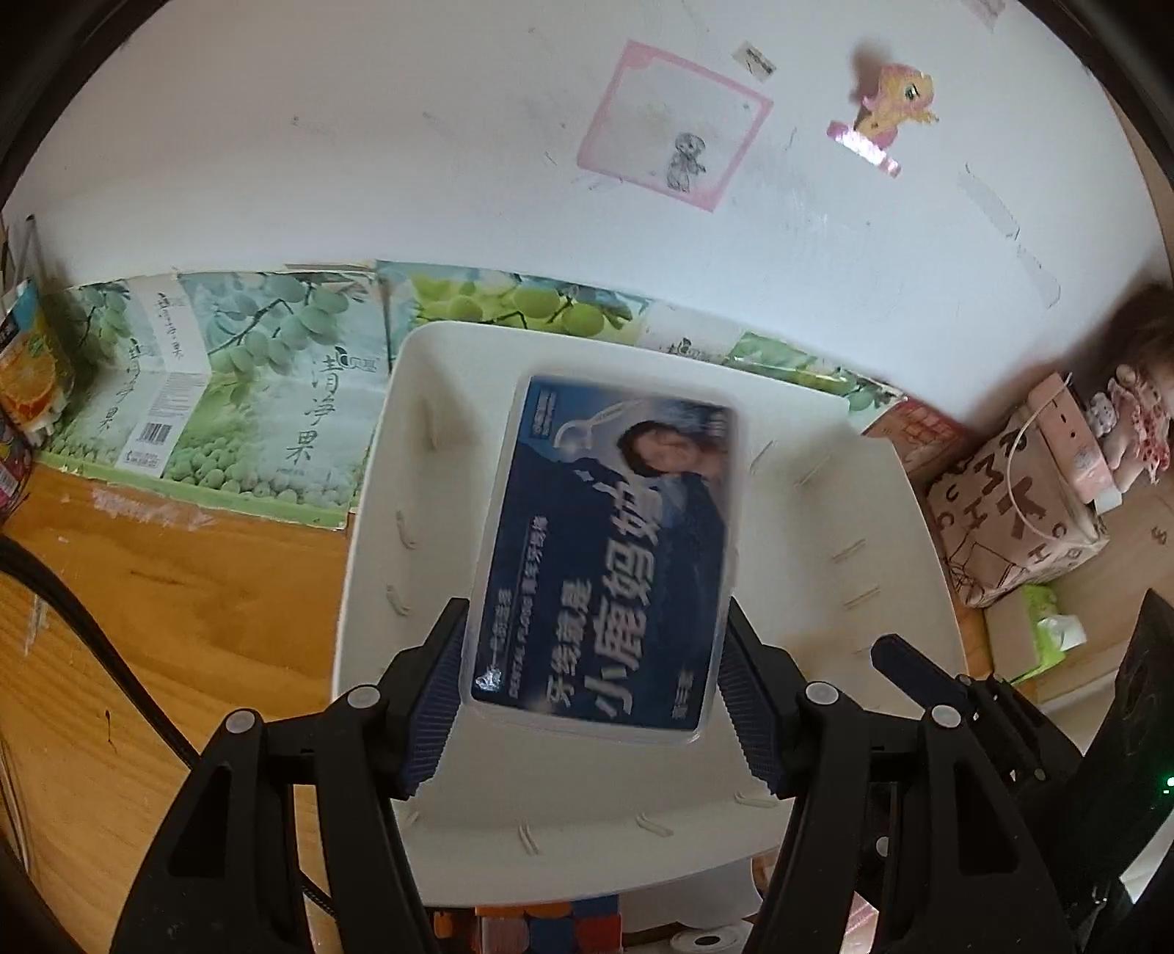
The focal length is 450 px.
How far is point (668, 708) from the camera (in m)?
0.09
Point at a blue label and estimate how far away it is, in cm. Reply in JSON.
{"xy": [609, 548], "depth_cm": 9.4}
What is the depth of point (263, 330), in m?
0.23
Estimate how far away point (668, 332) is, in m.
0.25
